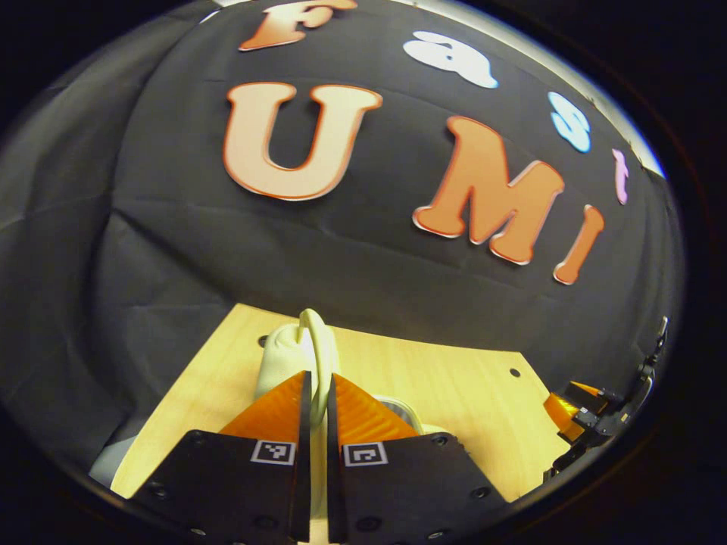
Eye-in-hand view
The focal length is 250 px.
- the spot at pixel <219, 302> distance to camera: 68.9cm.
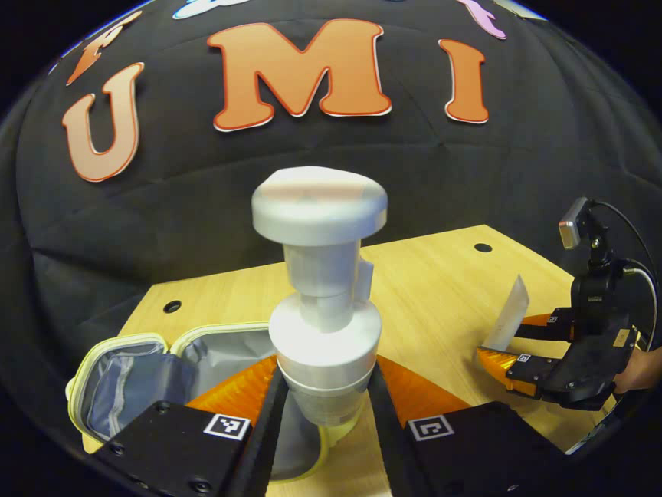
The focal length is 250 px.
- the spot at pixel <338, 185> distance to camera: 7.1cm.
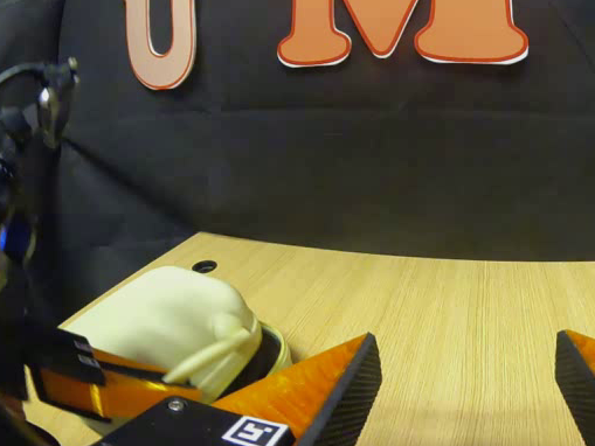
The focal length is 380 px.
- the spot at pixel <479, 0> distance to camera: 34.7cm.
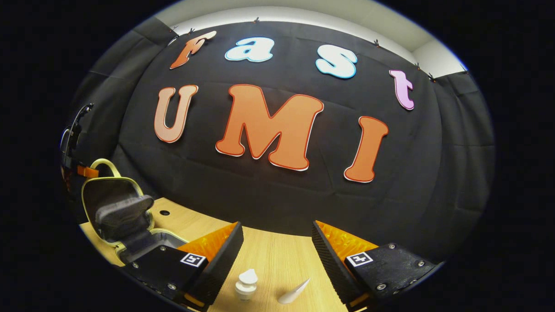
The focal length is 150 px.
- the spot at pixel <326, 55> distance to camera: 48.6cm.
